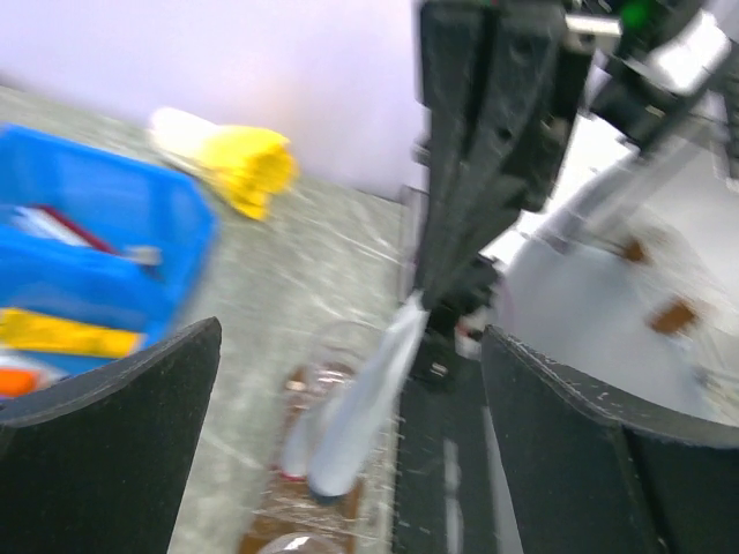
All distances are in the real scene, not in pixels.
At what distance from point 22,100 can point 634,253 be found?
42.31 inches

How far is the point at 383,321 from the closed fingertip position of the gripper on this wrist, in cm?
47.0

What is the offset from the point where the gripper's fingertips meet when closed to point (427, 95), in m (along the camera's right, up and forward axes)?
(0.031, 0.096, 0.042)

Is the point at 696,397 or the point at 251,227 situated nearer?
the point at 251,227

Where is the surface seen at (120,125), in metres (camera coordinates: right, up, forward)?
(-0.393, 0.246, 0.712)

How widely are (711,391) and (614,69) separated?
629 millimetres

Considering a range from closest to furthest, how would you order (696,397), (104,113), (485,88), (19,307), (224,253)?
1. (485,88)
2. (19,307)
3. (224,253)
4. (696,397)
5. (104,113)

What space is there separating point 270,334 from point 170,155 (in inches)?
12.60

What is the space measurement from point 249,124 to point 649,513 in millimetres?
781

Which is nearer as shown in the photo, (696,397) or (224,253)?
(224,253)

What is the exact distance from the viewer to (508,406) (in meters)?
0.119

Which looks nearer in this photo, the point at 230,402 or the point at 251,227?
the point at 230,402

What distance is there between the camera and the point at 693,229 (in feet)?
3.037

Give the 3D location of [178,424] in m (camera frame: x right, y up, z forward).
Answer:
(-0.049, -0.037, 0.117)

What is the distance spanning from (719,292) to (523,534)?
86.1 centimetres

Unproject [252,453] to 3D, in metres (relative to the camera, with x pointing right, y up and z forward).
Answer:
(-0.117, -0.176, 0.457)

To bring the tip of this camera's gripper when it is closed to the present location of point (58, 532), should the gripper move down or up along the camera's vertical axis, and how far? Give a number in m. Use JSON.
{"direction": "down", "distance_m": 0.025}

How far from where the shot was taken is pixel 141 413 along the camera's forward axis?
98 mm

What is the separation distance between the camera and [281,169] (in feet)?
2.318

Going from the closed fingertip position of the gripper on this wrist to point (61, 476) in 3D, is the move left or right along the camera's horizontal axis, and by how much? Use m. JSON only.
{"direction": "left", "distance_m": 0.044}

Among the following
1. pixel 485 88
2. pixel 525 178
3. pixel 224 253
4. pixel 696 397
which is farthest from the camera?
pixel 696 397

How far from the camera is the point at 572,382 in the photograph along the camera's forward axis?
9.4 centimetres

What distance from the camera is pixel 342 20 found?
2.030ft

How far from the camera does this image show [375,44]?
638 mm

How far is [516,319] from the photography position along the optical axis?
69.3 cm

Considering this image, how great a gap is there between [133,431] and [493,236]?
0.590 ft

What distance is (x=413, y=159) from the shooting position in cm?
76.8
